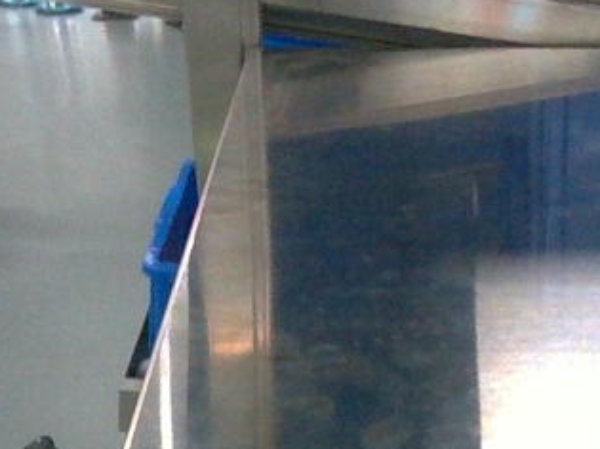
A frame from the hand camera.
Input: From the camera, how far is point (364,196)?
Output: It's roughly 15.6 inches from the lens.
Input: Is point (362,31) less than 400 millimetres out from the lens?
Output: Nope.
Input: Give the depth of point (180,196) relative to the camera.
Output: Its depth is about 43.4 inches.
